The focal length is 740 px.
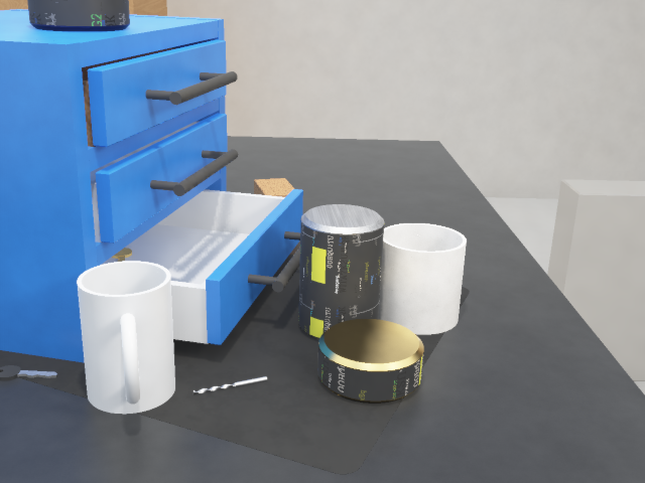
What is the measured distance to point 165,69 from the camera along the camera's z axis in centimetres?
66.6

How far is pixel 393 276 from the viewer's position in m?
0.678

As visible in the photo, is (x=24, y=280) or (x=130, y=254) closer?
(x=24, y=280)

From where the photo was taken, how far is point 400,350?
583 millimetres

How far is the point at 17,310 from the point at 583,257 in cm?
162.9

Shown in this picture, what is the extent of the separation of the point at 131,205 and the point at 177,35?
0.189 meters

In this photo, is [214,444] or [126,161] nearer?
[214,444]

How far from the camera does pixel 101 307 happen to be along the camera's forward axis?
1.712 feet

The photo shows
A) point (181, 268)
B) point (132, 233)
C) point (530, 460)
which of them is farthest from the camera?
point (181, 268)

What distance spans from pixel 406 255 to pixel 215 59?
0.989ft

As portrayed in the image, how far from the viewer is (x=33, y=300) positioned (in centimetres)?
60.9

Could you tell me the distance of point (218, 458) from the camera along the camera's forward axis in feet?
1.658

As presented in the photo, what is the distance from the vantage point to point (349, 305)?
648mm

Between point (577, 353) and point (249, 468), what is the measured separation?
32.6cm

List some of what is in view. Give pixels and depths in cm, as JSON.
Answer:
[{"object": "can", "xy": [339, 266], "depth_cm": 63.4}, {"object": "key", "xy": [16, 372], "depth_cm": 59.5}, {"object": "mug", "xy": [421, 277], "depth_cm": 66.6}]

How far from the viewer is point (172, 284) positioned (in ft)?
2.000

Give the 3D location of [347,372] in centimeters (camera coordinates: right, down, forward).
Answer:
(1.9, 10.0, 56.6)

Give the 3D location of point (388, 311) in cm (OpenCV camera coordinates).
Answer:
(6.2, 6.5, 69.3)
